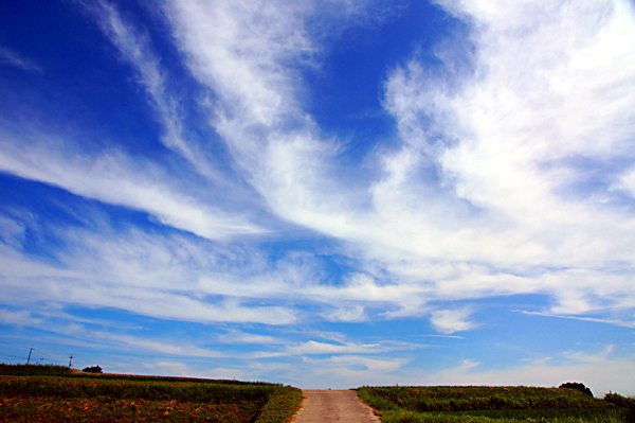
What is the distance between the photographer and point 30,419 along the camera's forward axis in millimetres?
21656

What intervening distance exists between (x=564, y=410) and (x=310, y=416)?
75.2 feet

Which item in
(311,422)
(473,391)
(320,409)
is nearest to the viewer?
(311,422)

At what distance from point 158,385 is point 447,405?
2564 centimetres

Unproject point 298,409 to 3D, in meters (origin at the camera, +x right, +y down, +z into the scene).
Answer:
(-1.28, 13.71, 22.48)

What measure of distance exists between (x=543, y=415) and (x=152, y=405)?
29.6 meters

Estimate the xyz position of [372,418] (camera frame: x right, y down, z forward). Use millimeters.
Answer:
(3333, 12621, 19844)

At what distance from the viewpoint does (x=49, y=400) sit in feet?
82.0

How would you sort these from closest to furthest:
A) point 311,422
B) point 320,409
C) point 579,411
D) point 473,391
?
point 311,422 → point 320,409 → point 579,411 → point 473,391

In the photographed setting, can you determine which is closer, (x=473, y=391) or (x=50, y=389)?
(x=50, y=389)

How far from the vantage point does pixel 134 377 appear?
35.2 metres

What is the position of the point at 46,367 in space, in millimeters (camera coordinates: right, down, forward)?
(-31791, 18220, 38000)

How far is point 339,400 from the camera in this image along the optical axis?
2638 cm

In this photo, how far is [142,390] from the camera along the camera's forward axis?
1086 inches

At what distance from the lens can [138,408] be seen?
2381cm

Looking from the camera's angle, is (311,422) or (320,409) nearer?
(311,422)

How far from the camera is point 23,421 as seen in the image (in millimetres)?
21250

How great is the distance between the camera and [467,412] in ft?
83.7

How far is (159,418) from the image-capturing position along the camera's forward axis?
22.6 meters

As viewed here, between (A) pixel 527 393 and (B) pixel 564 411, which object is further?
(A) pixel 527 393

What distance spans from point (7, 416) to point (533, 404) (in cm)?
4298

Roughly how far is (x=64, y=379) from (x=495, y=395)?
40122mm

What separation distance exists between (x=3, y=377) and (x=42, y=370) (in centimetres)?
1023
